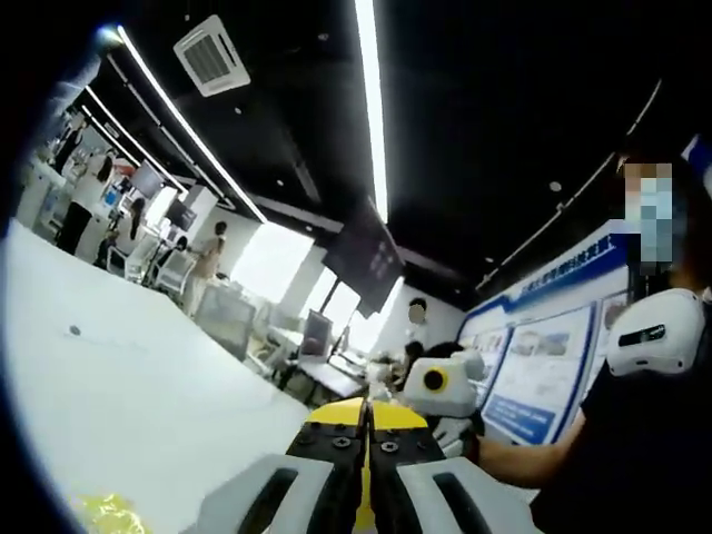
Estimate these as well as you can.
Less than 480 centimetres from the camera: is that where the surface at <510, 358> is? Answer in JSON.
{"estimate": true}
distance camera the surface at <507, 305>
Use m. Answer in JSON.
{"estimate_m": 2.716}
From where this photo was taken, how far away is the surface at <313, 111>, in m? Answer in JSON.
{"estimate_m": 1.977}
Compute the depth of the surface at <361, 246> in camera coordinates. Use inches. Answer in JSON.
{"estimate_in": 39.9}
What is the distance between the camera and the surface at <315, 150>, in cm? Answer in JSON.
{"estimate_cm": 262.9}
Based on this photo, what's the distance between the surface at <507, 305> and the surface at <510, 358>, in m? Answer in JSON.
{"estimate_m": 0.935}
